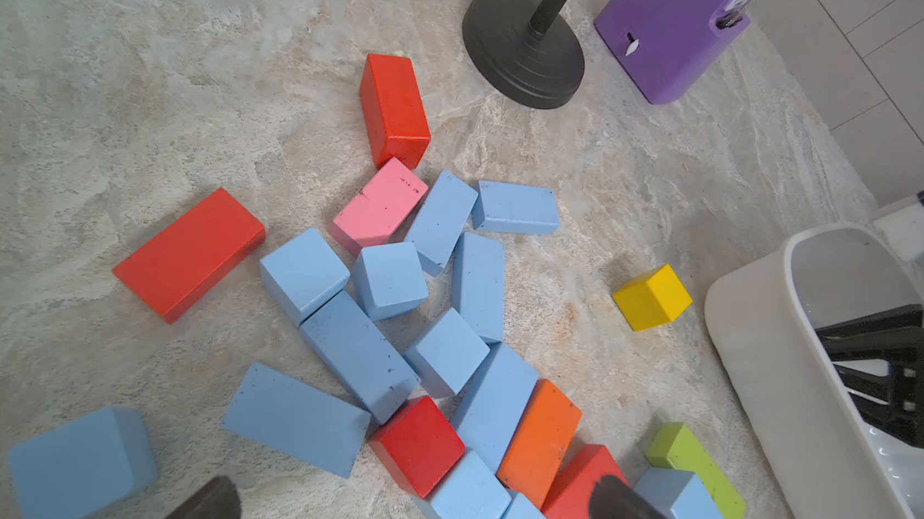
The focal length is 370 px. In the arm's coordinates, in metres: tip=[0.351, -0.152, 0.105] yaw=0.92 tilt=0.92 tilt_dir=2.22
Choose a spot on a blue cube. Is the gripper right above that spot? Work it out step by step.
Blue cube: at (304, 270)
Spot straight below the gripper: (354, 469)
Error right in the image ≈ -0.034 m
Error up in the image ≈ 0.077 m
Image right, in the arm's axes = (cos(yaw), sin(yaw)) = (cos(0.92), sin(0.92)) = (0.606, 0.796)
Image up, in the arm's axes = (-sin(yaw), cos(yaw)) = (-0.796, 0.606)
Move = error right × image right + error up × image up = -0.034 × (0.606, 0.796) + 0.077 × (-0.796, 0.606) = (-0.082, 0.020) m
Goal = tip + move = (0.351, -0.152) + (-0.082, 0.020) = (0.269, -0.132) m
Length of the move = √((-0.082)² + 0.020²) = 0.084 m
Lined up (within 0.02 m)? 0.084 ≥ 0.02, so no
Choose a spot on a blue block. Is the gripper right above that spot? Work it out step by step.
Blue block: at (84, 465)
Spot straight below the gripper: (354, 469)
Error right in the image ≈ -0.095 m
Error up in the image ≈ 0.004 m
Image right, in the arm's axes = (cos(yaw), sin(yaw)) = (cos(0.92), sin(0.92)) = (0.606, 0.796)
Image up, in the arm's axes = (-sin(yaw), cos(yaw)) = (-0.796, 0.606)
Move = error right × image right + error up × image up = -0.095 × (0.606, 0.796) + 0.004 × (-0.796, 0.606) = (-0.061, -0.073) m
Goal = tip + move = (0.351, -0.152) + (-0.061, -0.073) = (0.290, -0.225) m
Length of the move = √((-0.061)² + (-0.073)²) = 0.095 m
Lined up (within 0.02 m)? 0.095 ≥ 0.02, so no
